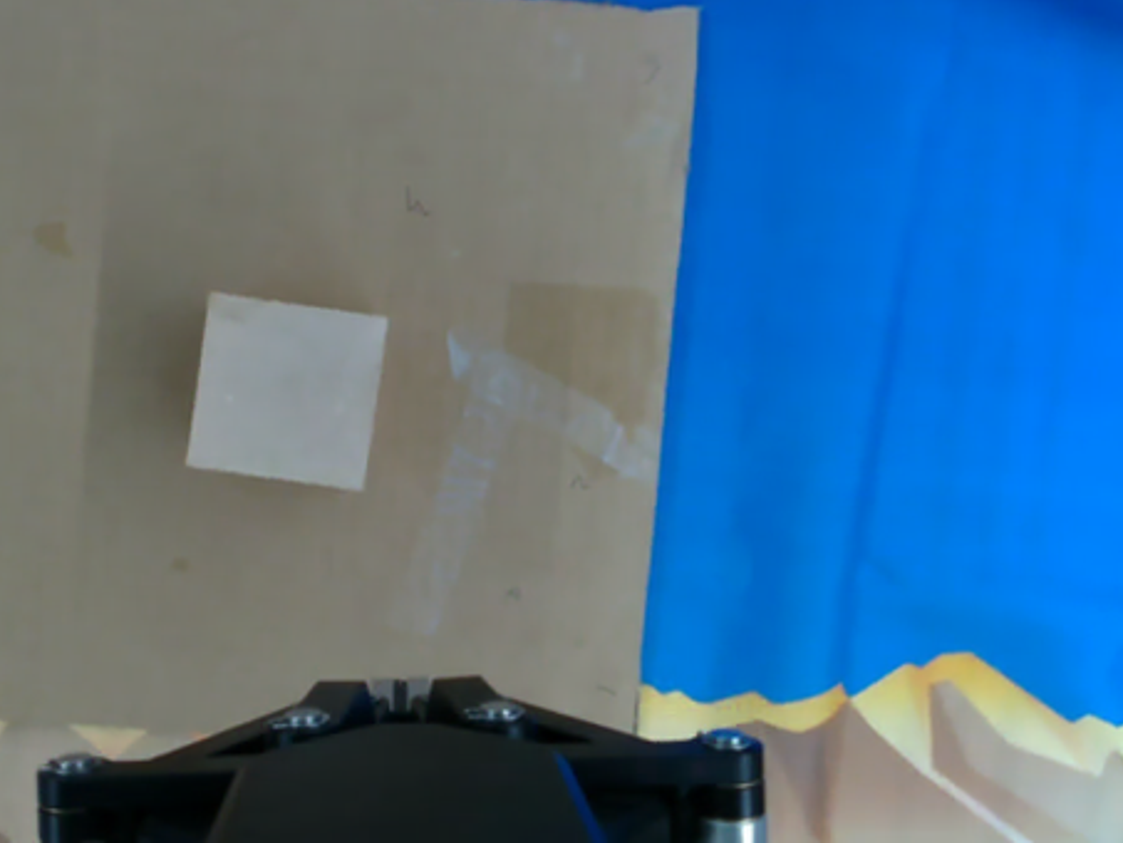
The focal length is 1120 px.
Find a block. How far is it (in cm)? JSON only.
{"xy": [291, 358], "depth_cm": 36.8}
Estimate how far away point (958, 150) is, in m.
0.44
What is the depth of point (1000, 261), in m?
0.44
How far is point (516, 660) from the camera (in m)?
0.44
